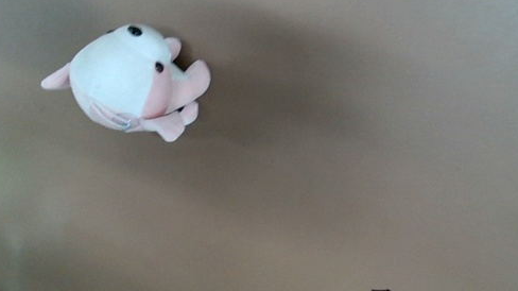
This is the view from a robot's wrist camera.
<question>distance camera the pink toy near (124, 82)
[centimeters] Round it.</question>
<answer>40 centimeters</answer>
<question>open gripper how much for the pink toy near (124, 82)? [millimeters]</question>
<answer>112 millimeters</answer>
